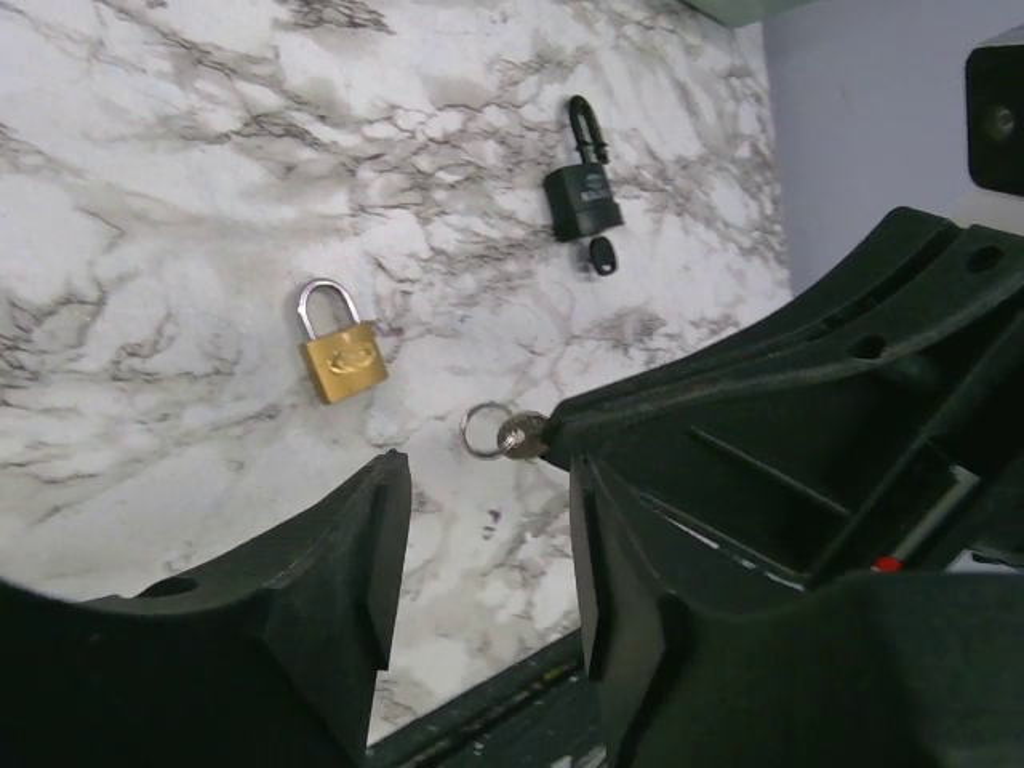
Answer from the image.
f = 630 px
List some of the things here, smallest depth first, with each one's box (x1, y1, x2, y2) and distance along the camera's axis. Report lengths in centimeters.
1. brass padlock: [298, 278, 387, 403], 30.4 cm
2. black padlock: [544, 96, 624, 242], 42.5 cm

